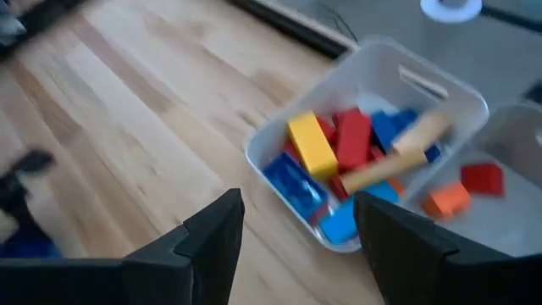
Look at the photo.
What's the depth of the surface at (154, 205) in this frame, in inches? Around 13.5 inches.
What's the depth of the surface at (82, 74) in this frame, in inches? Around 18.5 inches.
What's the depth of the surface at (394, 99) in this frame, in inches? Around 13.0 inches.
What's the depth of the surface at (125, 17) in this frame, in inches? Around 20.4 inches.
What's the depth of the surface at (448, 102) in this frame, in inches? Around 10.7 inches.
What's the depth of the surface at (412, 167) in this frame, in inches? Around 9.9 inches.
